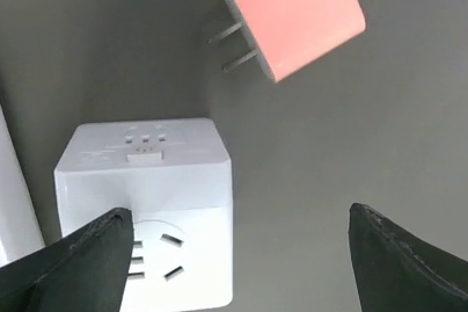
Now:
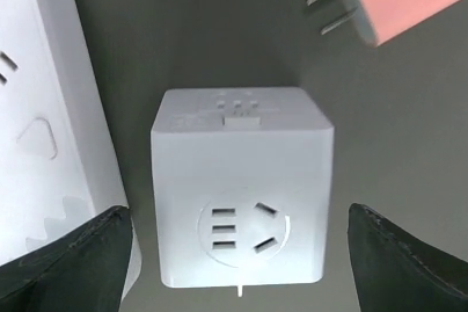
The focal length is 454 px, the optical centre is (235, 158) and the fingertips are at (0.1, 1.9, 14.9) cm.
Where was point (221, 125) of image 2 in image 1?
[125, 162]
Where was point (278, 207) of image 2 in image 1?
[183, 237]
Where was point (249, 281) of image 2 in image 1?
[165, 309]
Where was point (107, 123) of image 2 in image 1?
[18, 161]
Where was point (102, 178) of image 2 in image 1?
[12, 218]
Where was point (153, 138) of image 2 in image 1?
[57, 177]
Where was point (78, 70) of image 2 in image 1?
out of view
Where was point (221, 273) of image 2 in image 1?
[136, 302]
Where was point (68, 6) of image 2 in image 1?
out of view
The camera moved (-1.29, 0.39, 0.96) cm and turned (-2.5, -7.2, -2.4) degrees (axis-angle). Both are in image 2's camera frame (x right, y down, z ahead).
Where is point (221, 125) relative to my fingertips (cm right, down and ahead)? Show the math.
In image 1: (125, 162)
Lens distortion: small
Corrected for the turn = (125, 162) rotated by (2.5, 7.2, 2.4) degrees = (184, 139)
Disparity in x = 184 - 221 = -37 px
Pixels from centre = 184 - 235 = -51 px
Depth = (focal length * move right - pixels from centre * move ahead) / disparity = (454 * (-1.29) - (-51) * 0.96) / (-37) = (-585.66 - (-48.96)) / (-37) = -536.7 / (-37) = 14.5 cm
Right of the camera = (x - centre x) * depth / focal length = (221 - 235) * 14.5 / 454 = -0.4 cm
Down from the camera = (y - centre y) * depth / focal length = (125 - 158) * 14.5 / 454 = -1.1 cm
From the fingertips = (right, down, depth) - fingertips = (-0.4, -1.1, 14.5) - (0.1, 1.9, 14.9) = (-0.5, -3.0, -0.4) cm
Between the fingers? no
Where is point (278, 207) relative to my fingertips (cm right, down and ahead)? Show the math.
In image 1: (183, 237)
Lens distortion: small
Corrected for the turn = (183, 237) rotated by (2.5, 7.2, 2.4) degrees = (238, 215)
Disparity in x = 238 - 278 = -40 px
Pixels from centre = 238 - 235 = 3 px
Depth = (focal length * move right - pixels from centre * move ahead) / disparity = (454 * (-1.29) - 3 * 0.96) / (-40) = (-585.66 - 2.88) / (-40) = -588.54 / (-40) = 14.7 cm
Right of the camera = (x - centre x) * depth / focal length = (278 - 235) * 14.7 / 454 = 1.4 cm
Down from the camera = (y - centre y) * depth / focal length = (207 - 158) * 14.7 / 454 = 1.6 cm
From the fingertips = (right, down, depth) - fingertips = (1.4, 1.6, 14.7) - (0.1, 1.9, 14.9) = (1.3, -0.3, -0.2) cm
Between the fingers? yes
